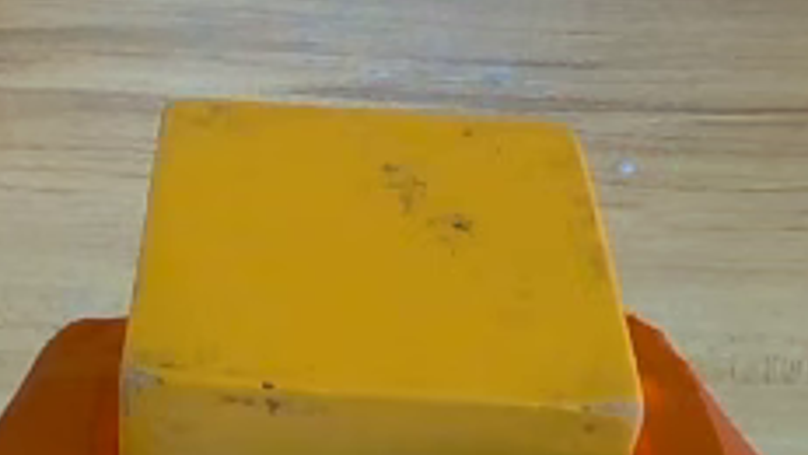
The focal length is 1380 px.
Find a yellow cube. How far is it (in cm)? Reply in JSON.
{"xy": [383, 414], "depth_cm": 11.1}
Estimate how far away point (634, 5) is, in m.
0.218
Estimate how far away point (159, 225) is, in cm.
12.1
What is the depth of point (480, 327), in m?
0.115
